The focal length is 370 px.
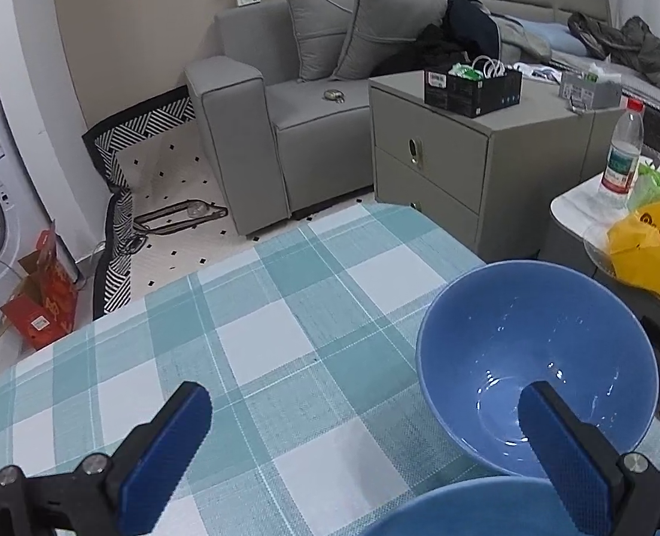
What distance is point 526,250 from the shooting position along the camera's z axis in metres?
0.80

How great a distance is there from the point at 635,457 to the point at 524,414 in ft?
0.14

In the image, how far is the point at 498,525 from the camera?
14.4 cm

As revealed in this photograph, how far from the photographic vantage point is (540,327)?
0.831ft

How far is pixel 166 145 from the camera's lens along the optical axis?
5.148 feet

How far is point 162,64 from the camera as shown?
52.71 inches

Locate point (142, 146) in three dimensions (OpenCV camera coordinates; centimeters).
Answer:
(-89.8, -57.2, 151.7)

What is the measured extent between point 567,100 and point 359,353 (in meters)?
0.79

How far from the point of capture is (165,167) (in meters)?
1.63

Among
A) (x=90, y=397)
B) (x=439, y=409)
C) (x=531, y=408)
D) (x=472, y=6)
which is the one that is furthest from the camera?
(x=472, y=6)

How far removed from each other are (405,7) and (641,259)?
46.11 inches

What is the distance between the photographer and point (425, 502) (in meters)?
0.14

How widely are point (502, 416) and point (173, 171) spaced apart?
178.8 centimetres

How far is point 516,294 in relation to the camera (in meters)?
0.26

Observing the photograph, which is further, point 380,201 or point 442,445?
point 380,201

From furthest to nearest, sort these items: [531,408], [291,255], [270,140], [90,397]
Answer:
[270,140]
[291,255]
[90,397]
[531,408]

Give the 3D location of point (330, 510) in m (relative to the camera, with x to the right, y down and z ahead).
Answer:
(-0.003, 0.170, 0.218)

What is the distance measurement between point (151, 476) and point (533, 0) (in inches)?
106.03

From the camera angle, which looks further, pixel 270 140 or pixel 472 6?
pixel 472 6

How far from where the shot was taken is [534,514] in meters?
0.13

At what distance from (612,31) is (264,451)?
8.260 ft

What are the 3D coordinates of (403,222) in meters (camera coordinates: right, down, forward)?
(0.090, -0.056, 0.446)
